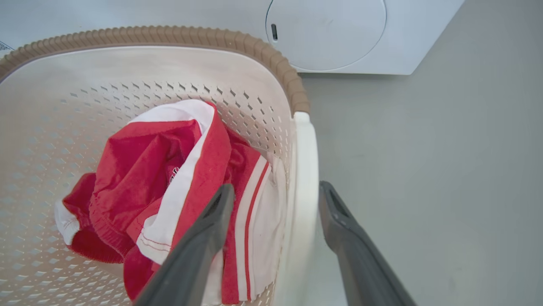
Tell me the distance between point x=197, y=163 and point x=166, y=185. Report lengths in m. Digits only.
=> 0.069
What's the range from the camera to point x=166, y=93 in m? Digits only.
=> 0.197
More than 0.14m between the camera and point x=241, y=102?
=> Yes.
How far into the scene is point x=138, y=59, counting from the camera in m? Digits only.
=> 0.166
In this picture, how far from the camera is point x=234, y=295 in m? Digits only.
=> 0.197
